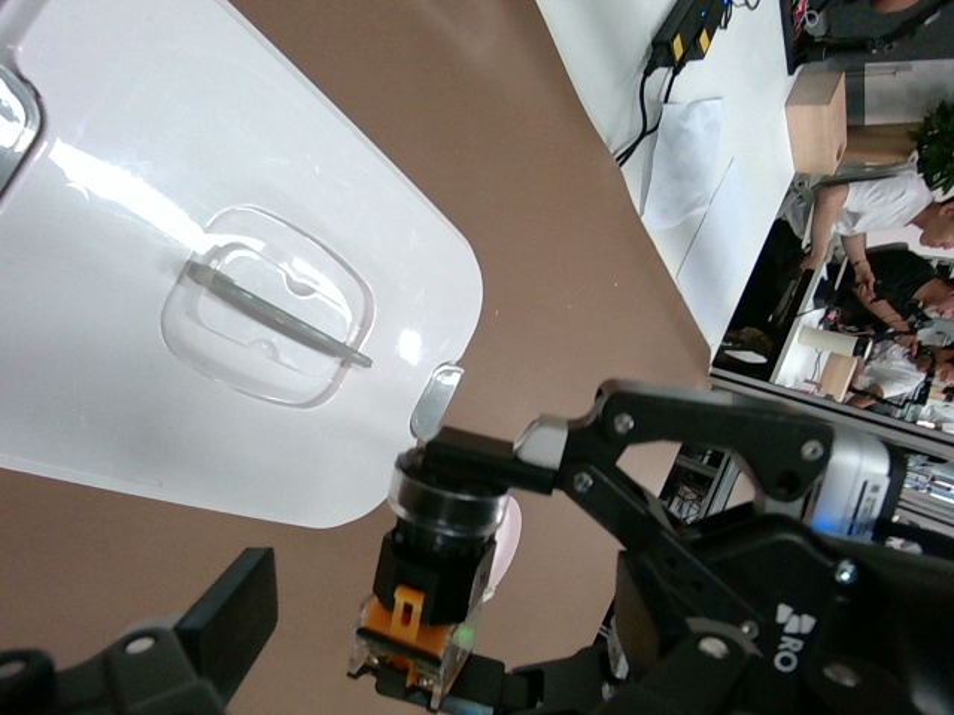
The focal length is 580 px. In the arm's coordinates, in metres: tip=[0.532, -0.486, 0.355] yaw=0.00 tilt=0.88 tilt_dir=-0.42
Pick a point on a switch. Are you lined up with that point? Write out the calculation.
Switch: at (437, 574)
Where the gripper would land if lowered vertically: (162, 387)
Offset right in the image ≈ 0.010 m
Offset up in the image ≈ -0.013 m
Image right, in the arm's axes = (cos(yaw), sin(yaw)) = (cos(0.00), sin(0.00)) = (1.000, 0.000)
Image up, in the arm's axes = (-sin(yaw), cos(yaw)) = (0.000, 1.000)
Move = offset right · image right + offset up · image up = 0.010 · (1.000, 0.000) + (-0.013) · (0.000, 1.000) = (0.010, -0.013) m
Goal = tip + move = (0.532, -0.486) + (0.010, -0.013) = (0.542, -0.499) m
Distance to move = √(0.010² + (-0.013)²) = 0.016 m
Lined up (within 0.02 m)? 0.016 < 0.02, so yes
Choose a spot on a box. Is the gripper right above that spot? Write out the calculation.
Box: at (178, 192)
Where the gripper would land if lowered vertically: (162, 387)
Offset right in the image ≈ 0.027 m
Offset up in the image ≈ 0.092 m
Image right, in the arm's axes = (cos(yaw), sin(yaw)) = (cos(0.00), sin(0.00)) = (1.000, 0.000)
Image up, in the arm's axes = (-sin(yaw), cos(yaw)) = (0.000, 1.000)
Move = offset right · image right + offset up · image up = 0.027 · (1.000, 0.000) + 0.092 · (0.000, 1.000) = (0.027, 0.092) m
Goal = tip + move = (0.532, -0.486) + (0.027, 0.092) = (0.559, -0.394) m
Distance to move = √(0.027² + 0.092²) = 0.096 m
Lined up (within 0.02 m)? 0.096 ≥ 0.02, so no
